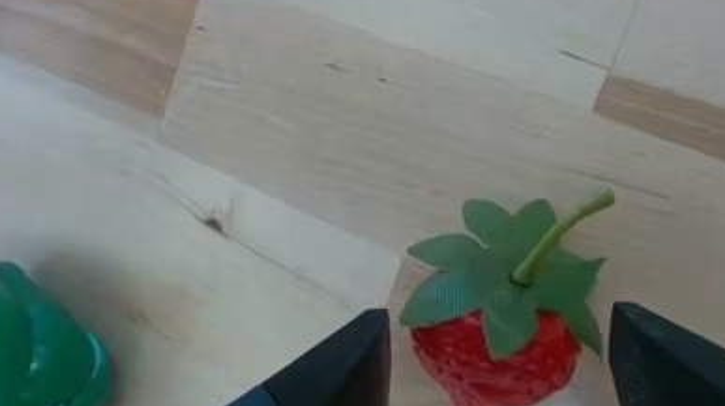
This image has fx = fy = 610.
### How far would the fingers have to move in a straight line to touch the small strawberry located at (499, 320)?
0.3 in

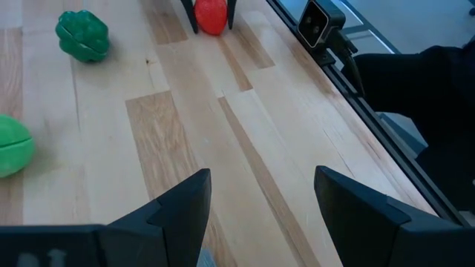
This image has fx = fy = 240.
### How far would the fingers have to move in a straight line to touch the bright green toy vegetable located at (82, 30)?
9.6 in

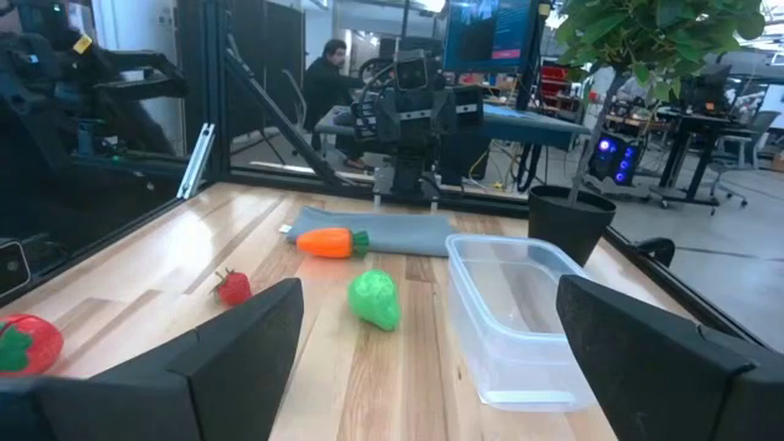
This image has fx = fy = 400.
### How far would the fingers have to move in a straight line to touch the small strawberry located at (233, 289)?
13.0 in

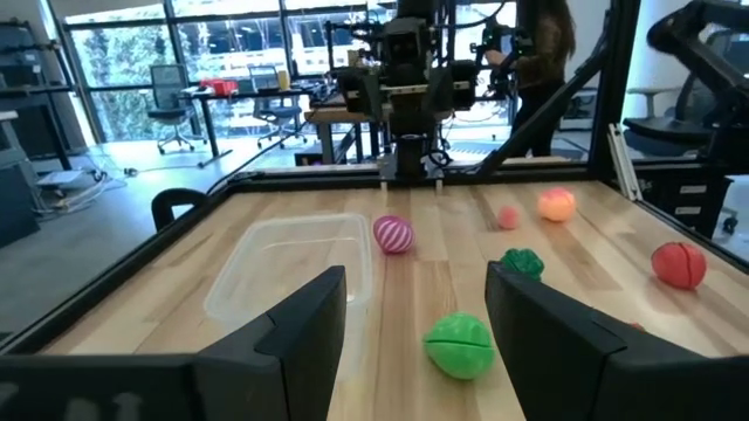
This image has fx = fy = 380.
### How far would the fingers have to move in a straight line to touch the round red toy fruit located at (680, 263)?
16.3 in

